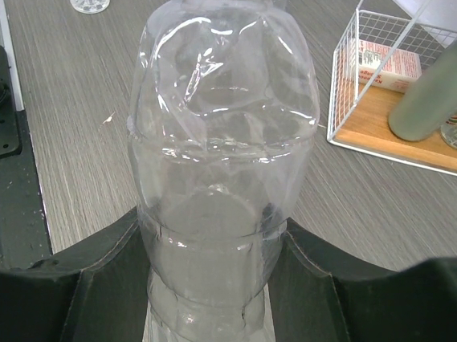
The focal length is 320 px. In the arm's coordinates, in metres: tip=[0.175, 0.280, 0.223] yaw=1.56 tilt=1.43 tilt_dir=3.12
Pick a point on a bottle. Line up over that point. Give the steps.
Bottle: pixel (222, 122)
Where the gripper would land: (209, 208)
Offset right in the image ≈ -0.002 m
Offset up in the image ≈ -0.012 m (as if seen from straight overhead; perspective puts the point's pixel above the landing spot)
Image right, in the arm's axes = (cos(yaw), sin(yaw)) = (cos(1.56), sin(1.56)) = (0.011, 1.000)
Image up, in the arm's axes = (-sin(yaw), cos(yaw)) = (-1.000, 0.011)
Move = offset right · image right + offset up · image up = -0.002 · (0.011, 1.000) + (-0.012) · (-1.000, 0.011) = (0.012, -0.002) m
Target = tip + move = (0.175, 0.280) + (0.012, -0.002) = (0.187, 0.278) m
Distance to move = √(0.012² + (-0.002)²) = 0.012 m
Lined up already (within 0.02 m)? 0.012 < 0.02, so yes
